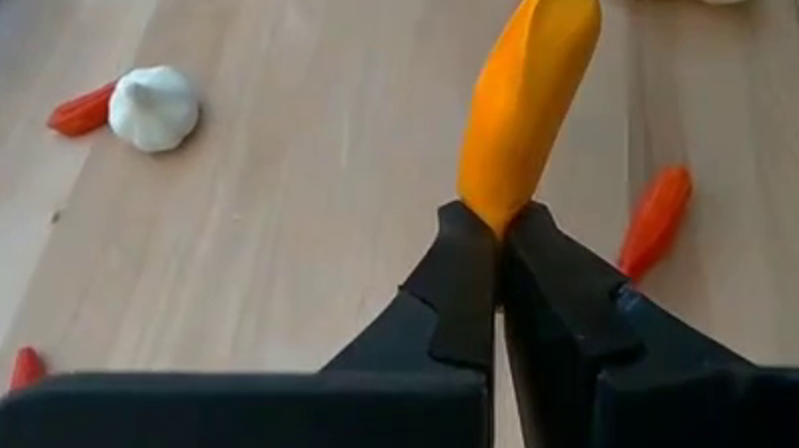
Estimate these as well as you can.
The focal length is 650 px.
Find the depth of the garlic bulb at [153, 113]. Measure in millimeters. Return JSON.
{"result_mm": 271}
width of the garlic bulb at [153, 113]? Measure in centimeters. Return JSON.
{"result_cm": 3.5}
